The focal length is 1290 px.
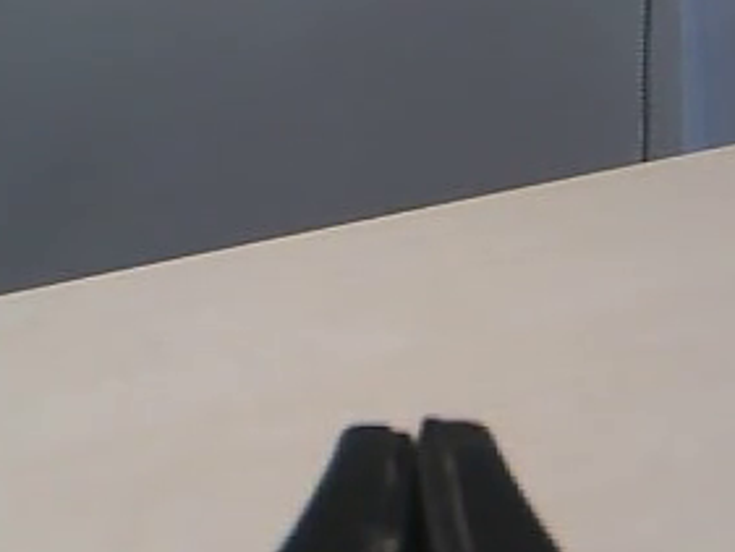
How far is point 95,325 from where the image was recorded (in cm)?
64.5

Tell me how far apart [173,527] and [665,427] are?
0.629 feet

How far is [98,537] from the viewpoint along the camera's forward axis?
1.626 ft

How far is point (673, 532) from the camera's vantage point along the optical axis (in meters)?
0.453

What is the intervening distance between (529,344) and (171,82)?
0.422m

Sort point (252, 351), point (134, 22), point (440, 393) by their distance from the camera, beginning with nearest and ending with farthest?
1. point (440, 393)
2. point (252, 351)
3. point (134, 22)

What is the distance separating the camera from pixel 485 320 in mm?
599

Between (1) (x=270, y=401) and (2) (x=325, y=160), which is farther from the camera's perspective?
(2) (x=325, y=160)

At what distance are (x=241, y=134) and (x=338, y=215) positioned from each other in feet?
0.321

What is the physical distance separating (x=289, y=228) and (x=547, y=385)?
0.451m

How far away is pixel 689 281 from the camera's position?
60.6 cm

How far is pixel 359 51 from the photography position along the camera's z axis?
903 mm

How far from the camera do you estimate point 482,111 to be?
0.936 meters

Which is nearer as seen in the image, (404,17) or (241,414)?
(241,414)

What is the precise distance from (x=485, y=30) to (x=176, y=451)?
0.469m

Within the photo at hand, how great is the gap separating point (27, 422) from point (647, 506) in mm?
270

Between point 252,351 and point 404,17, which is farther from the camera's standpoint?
point 404,17

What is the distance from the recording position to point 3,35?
2.868 ft

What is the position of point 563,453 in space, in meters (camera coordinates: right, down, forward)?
(0.076, 0.068, 0.501)

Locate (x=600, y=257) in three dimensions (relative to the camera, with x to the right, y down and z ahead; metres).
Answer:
(0.116, -0.009, 0.638)

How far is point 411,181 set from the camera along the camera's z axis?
0.958 m

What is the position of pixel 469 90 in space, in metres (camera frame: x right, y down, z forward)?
(0.074, -0.135, 0.926)

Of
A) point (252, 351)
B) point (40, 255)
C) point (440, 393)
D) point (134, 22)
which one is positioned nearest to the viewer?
point (440, 393)
